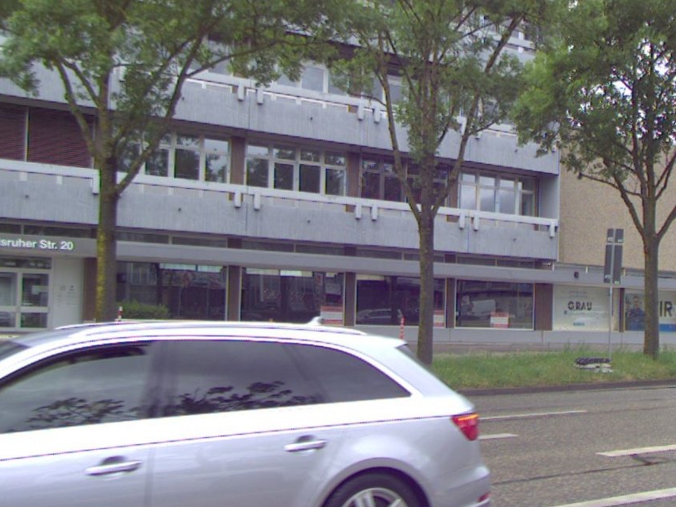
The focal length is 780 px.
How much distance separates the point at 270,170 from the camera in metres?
31.7

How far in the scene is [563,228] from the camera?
37.7 meters

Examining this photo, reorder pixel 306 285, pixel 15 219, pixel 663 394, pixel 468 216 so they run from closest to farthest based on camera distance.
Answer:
pixel 663 394, pixel 15 219, pixel 468 216, pixel 306 285

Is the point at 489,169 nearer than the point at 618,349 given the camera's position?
No

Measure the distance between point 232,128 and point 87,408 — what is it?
88.8 feet

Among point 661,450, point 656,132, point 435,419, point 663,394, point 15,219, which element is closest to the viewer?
point 435,419

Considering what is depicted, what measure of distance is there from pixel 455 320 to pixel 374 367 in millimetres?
38839

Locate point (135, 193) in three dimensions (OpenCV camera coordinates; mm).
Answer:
(-7031, -1961, 27980)

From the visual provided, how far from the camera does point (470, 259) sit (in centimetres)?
3318

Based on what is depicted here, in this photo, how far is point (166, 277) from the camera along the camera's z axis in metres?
46.5

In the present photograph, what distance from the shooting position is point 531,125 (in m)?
24.1

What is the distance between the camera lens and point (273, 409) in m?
3.91

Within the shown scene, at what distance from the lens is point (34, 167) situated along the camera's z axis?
1057 inches

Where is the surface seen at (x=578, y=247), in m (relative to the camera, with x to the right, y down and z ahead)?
(11.94, -0.28, 38.04)

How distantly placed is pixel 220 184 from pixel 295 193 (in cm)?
295

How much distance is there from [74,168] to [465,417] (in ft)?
81.4

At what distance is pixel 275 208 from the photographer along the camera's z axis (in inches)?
1188

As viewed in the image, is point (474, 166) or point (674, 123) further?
point (474, 166)

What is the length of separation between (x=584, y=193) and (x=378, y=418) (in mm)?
36524

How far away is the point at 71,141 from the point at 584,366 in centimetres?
1953

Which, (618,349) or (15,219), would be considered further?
(15,219)

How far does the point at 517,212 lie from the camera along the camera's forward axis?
3502 cm

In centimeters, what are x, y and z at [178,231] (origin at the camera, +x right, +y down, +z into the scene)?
(-597, -77, 2997)
